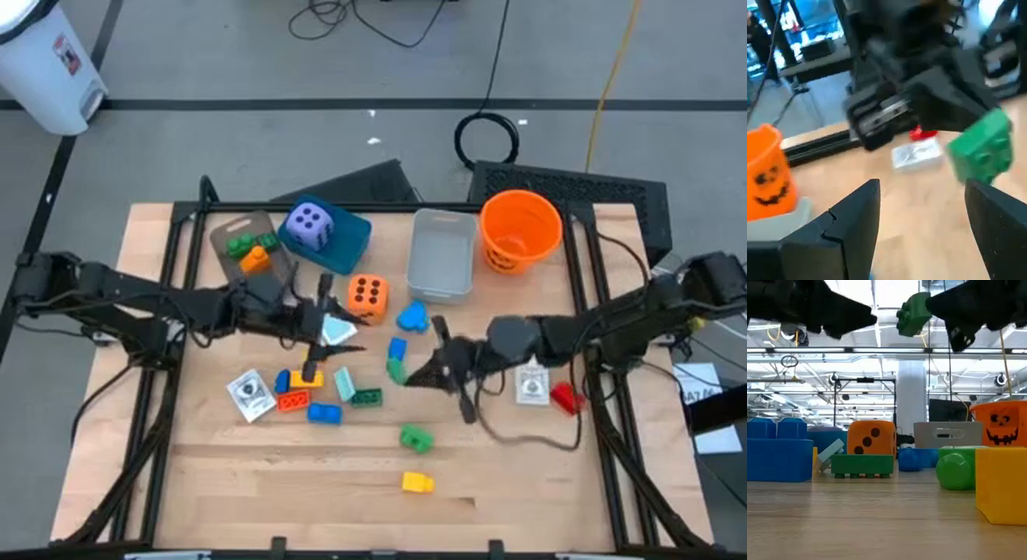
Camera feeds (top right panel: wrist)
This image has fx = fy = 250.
Aligning the TCP with the brick at 981,148 requires a shift to the right.
